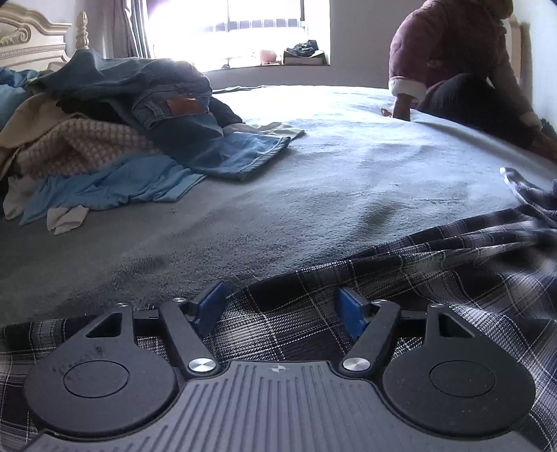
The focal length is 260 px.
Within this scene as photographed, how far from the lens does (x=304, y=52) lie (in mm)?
1853

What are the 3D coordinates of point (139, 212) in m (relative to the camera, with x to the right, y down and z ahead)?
(-0.151, -0.017, 0.252)

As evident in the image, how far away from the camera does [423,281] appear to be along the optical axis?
145mm

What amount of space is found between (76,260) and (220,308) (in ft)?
0.532

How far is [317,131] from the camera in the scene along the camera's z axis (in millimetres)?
442

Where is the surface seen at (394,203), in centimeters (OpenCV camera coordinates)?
(10.7, -2.3, 22.7)

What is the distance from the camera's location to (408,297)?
139mm

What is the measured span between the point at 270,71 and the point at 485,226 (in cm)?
205.8

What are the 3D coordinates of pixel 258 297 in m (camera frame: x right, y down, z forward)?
(-0.012, 0.039, 0.147)

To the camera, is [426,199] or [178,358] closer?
[178,358]

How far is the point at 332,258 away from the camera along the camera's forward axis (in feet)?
0.560

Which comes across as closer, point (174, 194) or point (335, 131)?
point (174, 194)

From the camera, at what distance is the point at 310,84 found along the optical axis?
186.6 cm

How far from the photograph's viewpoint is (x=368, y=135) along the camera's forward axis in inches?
16.86

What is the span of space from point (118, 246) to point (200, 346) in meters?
0.177

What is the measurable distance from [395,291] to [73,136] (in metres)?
0.446

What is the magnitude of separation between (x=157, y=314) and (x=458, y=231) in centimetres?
21.7

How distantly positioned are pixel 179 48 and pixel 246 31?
26.51 inches

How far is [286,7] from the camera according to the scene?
6.335 ft

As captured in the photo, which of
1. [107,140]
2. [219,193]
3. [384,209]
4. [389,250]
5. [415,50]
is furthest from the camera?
[415,50]

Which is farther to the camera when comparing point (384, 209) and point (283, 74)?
point (283, 74)

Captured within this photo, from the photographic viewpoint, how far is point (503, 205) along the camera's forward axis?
22.4cm

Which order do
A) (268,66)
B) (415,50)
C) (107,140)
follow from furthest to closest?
1. (268,66)
2. (415,50)
3. (107,140)
